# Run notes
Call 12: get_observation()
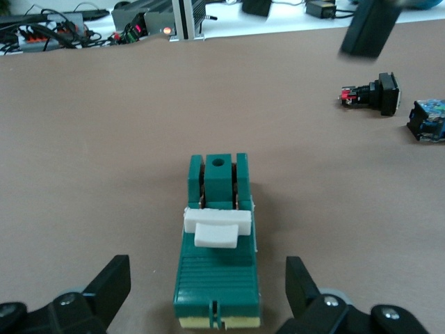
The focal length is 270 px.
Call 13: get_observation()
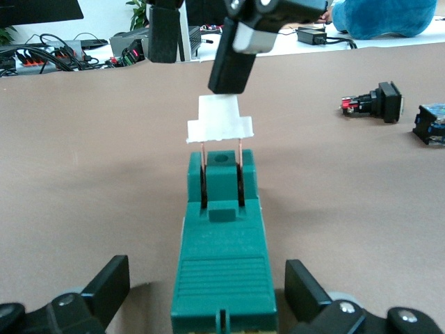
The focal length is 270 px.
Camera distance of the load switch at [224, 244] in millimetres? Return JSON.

{"estimate_mm": 132}

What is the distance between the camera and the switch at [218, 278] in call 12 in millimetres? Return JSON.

{"estimate_mm": 138}

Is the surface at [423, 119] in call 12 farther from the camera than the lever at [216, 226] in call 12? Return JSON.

{"estimate": true}

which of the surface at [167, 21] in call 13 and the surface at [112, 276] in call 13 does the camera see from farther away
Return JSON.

{"estimate": "surface at [167, 21] in call 13"}

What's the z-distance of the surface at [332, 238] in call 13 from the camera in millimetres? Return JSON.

{"estimate_mm": 172}

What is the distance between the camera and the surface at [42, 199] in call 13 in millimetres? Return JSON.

{"estimate_mm": 226}

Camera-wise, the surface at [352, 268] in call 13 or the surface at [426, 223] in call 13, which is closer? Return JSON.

{"estimate": "surface at [352, 268] in call 13"}

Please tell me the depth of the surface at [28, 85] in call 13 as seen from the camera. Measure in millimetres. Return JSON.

{"estimate_mm": 554}

